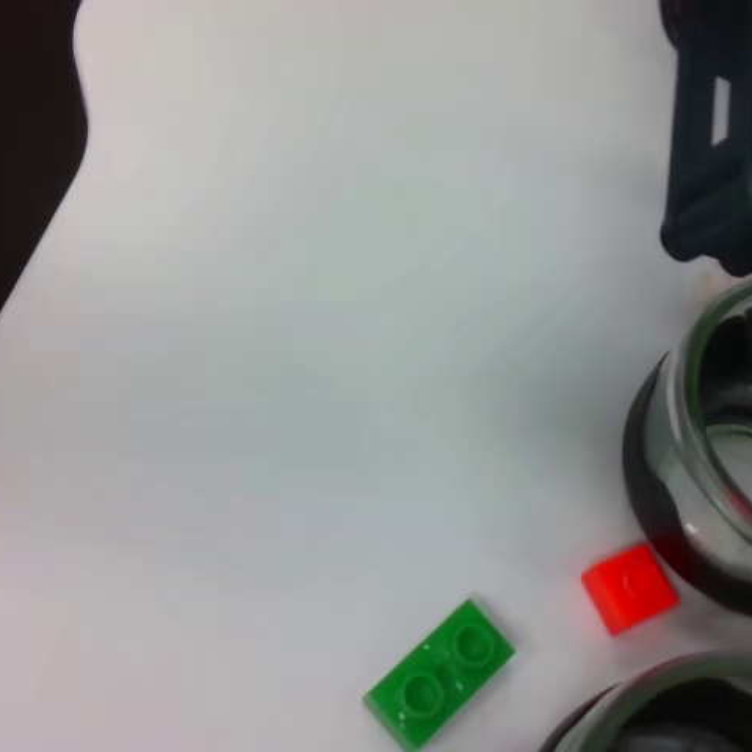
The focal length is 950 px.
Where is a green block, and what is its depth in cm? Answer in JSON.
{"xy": [439, 671], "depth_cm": 21.2}
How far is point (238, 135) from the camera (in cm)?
28.5
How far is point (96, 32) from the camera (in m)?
0.30
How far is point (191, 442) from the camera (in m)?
0.24
